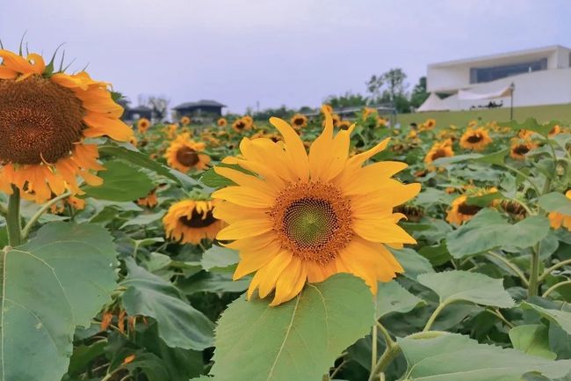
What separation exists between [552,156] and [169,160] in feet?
9.25

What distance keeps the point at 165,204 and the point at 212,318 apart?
132 centimetres

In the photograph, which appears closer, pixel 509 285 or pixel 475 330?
pixel 475 330

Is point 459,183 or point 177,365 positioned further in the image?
point 459,183

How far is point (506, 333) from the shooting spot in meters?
1.58

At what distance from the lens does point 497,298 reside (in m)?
1.09

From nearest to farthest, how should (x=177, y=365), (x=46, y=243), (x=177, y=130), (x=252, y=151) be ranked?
(x=252, y=151)
(x=46, y=243)
(x=177, y=365)
(x=177, y=130)

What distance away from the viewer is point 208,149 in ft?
19.5

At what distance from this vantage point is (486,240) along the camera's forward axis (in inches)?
66.1

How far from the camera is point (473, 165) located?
10.7ft

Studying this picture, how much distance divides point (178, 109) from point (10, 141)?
43208 millimetres

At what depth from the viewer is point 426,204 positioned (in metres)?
2.69

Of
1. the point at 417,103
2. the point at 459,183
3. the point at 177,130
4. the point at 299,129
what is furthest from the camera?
the point at 417,103

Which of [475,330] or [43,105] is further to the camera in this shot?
[475,330]

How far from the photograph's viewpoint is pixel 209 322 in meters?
1.46

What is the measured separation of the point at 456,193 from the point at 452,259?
3.25ft

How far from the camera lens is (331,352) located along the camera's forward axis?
72 cm

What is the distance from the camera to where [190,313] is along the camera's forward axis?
4.63ft

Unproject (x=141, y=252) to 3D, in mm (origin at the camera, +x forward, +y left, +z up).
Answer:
(2062, 526, -229)

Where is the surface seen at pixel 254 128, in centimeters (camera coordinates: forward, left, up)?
(700, 39, 76)

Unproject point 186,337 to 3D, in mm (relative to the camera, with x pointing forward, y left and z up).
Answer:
(1347, 236, -351)

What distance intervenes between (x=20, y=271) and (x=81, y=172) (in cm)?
32

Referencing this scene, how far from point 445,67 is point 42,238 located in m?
69.8
